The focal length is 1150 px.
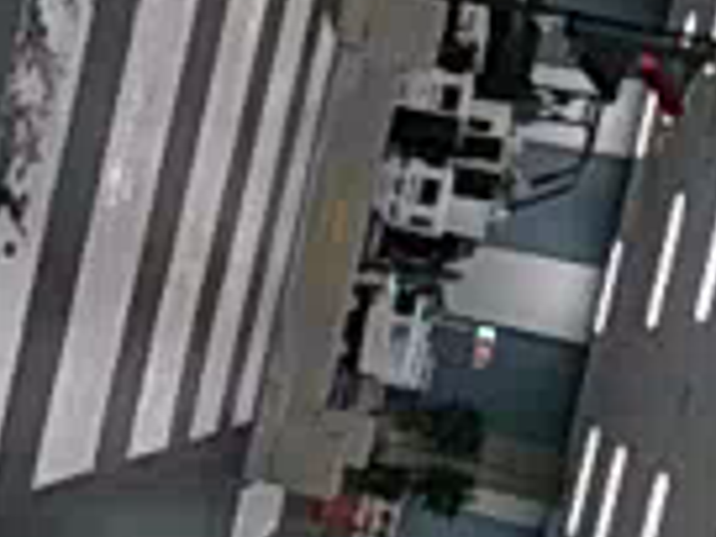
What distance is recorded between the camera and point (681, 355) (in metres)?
9.222

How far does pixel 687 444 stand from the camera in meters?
8.183

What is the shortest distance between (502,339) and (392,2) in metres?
8.200

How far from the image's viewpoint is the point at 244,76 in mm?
4619

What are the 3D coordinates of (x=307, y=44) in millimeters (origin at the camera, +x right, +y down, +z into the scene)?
(-271, -1110, 5775)

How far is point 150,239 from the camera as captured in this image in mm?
3845

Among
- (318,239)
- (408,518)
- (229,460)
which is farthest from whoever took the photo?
(408,518)

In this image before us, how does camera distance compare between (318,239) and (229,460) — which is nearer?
(229,460)

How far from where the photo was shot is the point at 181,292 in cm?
440.9

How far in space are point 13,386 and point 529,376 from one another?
11960mm

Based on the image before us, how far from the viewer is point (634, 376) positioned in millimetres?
11328

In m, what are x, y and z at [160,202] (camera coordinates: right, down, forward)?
(-0.686, -0.226, 3.892)

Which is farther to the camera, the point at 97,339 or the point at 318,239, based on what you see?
the point at 318,239

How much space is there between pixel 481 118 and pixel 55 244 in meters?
7.488

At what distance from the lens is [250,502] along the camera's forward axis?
7.241 meters

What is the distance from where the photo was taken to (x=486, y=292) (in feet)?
47.851

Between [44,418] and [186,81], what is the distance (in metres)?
1.306

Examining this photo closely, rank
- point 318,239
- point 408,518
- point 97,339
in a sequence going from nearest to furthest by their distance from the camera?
point 97,339 → point 318,239 → point 408,518

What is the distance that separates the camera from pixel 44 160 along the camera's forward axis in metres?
2.821

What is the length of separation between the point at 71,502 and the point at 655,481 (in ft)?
20.502

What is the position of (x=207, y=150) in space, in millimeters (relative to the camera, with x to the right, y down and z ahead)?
(-578, -446, 4314)

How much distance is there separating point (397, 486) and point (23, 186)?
40.795 feet

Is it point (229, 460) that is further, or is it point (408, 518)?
point (408, 518)
